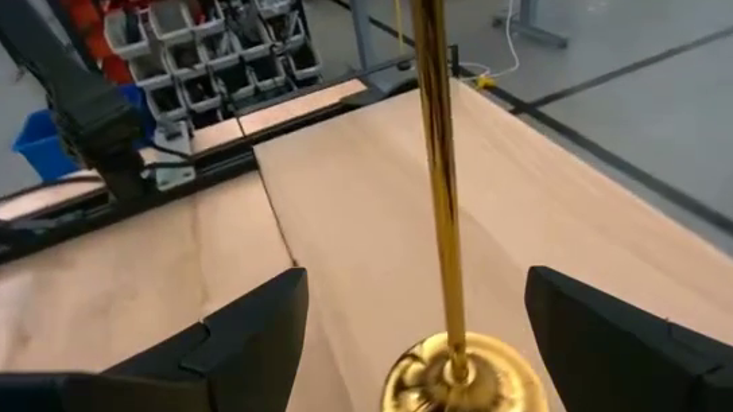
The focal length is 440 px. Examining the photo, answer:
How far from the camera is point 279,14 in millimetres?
2034

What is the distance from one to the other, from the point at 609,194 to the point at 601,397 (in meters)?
0.212

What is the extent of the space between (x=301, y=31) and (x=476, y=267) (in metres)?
2.107

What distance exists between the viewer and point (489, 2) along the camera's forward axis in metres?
3.501

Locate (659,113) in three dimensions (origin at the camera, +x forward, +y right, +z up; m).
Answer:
(1.970, 1.346, 0.424)

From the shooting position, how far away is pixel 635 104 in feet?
6.758

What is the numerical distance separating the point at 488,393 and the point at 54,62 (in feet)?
1.823

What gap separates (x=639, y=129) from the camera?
6.245ft

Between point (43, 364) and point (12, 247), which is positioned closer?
point (43, 364)

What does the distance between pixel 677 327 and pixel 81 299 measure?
21.80 inches

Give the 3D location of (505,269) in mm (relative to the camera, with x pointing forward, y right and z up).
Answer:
(227, 73, -34)

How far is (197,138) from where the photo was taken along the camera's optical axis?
710 mm

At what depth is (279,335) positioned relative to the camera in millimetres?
84

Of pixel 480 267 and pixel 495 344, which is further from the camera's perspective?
pixel 480 267

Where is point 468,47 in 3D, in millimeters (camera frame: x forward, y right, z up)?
(2918, 682, 1061)

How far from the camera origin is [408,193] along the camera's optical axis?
28.9 centimetres

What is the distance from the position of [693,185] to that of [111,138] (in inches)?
73.42

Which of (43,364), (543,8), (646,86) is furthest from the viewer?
(543,8)

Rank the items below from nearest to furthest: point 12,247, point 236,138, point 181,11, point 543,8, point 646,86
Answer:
point 12,247, point 236,138, point 181,11, point 646,86, point 543,8

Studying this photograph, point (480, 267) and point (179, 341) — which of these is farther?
point (480, 267)

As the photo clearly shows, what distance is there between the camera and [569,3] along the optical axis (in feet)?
10.424

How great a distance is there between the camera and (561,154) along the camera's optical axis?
0.293 meters

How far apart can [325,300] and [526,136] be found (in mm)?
190
